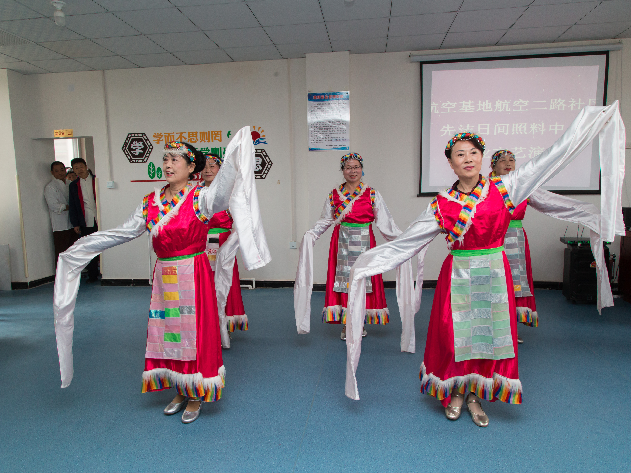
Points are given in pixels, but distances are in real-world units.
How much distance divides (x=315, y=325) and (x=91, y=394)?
6.37 ft

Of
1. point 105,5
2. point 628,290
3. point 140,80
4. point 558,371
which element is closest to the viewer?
point 558,371

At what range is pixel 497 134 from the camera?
15.8 ft

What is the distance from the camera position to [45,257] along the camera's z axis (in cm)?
569

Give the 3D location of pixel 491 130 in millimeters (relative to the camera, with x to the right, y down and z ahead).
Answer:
(2137, -1296, 4819)

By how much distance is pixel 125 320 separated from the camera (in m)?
4.02

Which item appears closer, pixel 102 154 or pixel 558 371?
pixel 558 371

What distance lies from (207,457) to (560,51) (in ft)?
17.9

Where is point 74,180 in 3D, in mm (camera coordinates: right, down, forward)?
(-3590, -831, 5680)

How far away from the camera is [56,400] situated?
8.03 feet

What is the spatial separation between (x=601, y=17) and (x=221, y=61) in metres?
4.24

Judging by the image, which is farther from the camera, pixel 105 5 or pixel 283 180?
pixel 283 180

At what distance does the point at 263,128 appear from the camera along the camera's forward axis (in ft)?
16.9

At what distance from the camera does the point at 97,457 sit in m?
1.90

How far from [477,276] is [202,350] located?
1.55 meters

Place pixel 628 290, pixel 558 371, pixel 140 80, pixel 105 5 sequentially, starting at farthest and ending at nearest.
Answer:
1. pixel 140 80
2. pixel 628 290
3. pixel 105 5
4. pixel 558 371

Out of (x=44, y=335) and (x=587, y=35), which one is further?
(x=587, y=35)

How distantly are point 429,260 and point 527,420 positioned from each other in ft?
10.0

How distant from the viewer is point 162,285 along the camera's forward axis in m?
2.23

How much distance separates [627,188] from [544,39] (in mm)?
1997

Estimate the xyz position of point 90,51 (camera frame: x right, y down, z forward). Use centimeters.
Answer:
(-269, -222, 457)

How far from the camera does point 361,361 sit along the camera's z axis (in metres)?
2.96

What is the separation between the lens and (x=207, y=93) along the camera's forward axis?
5187mm
